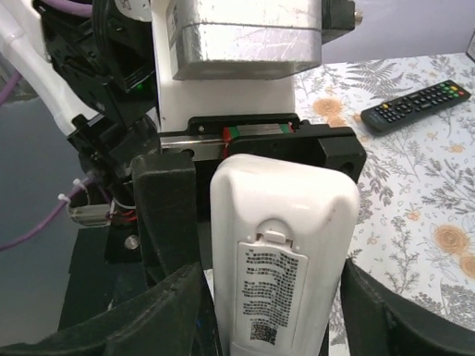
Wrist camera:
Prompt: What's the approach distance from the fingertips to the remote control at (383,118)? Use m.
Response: Approx. 0.370 metres.

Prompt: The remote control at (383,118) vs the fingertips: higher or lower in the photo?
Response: Higher.

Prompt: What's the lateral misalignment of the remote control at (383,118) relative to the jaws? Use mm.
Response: 157 millimetres right.

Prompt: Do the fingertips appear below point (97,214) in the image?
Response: Yes.

